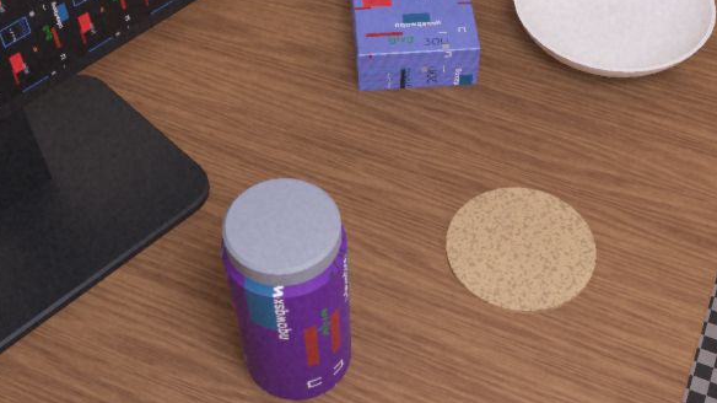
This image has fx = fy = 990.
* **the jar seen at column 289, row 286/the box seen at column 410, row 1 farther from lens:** the box
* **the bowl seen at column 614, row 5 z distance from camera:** 81.6 cm
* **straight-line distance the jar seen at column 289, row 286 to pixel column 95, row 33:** 24.3 cm
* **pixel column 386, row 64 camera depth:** 74.6 cm
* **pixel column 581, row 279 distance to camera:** 65.6 cm
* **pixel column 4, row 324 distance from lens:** 63.4 cm
